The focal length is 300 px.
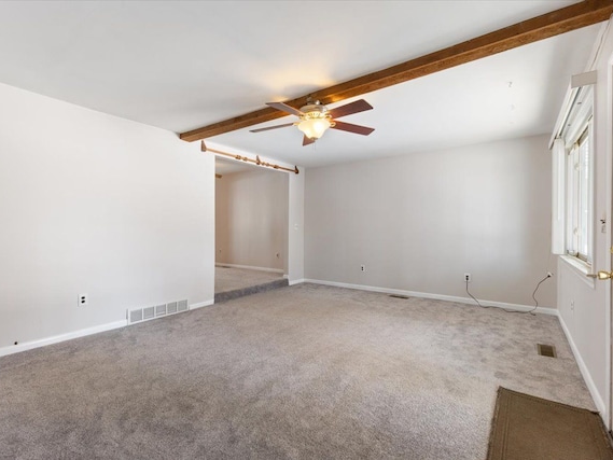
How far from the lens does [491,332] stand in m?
3.40

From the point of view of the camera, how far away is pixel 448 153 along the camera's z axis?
4821 millimetres

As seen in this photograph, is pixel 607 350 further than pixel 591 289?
No

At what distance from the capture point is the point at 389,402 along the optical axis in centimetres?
203

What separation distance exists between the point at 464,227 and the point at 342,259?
88.4 inches

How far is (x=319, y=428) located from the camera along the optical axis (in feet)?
5.77

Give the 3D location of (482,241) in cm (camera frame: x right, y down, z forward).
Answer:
(263, 18, 460)

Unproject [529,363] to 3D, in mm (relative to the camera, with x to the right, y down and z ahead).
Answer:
(1905, 1143, 2628)

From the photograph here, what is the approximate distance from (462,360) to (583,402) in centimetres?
80

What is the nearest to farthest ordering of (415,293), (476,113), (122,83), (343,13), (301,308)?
(343,13) < (122,83) < (476,113) < (301,308) < (415,293)

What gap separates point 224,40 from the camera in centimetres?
204

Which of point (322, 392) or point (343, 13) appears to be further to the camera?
point (322, 392)

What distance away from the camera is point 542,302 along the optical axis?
4.19 meters

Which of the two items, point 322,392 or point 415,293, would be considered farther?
point 415,293

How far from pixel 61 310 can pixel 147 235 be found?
3.84 ft

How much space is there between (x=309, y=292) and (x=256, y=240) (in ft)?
8.15

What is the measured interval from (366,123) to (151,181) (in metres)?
2.79

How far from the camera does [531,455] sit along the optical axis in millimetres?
1596

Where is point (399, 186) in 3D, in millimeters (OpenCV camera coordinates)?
(1605, -750, 5296)

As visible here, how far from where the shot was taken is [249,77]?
2524 mm

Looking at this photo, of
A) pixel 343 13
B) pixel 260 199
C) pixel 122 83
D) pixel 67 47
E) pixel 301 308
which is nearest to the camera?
pixel 343 13

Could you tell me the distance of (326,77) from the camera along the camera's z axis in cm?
253

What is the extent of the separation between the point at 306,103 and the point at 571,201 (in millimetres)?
3244
